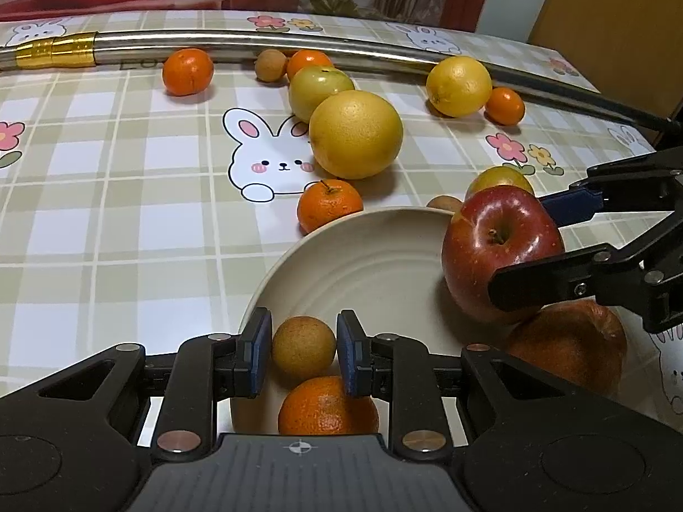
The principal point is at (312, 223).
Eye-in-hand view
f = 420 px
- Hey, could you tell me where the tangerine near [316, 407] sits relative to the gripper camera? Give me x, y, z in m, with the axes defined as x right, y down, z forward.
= [0.005, 0.064, 0.130]
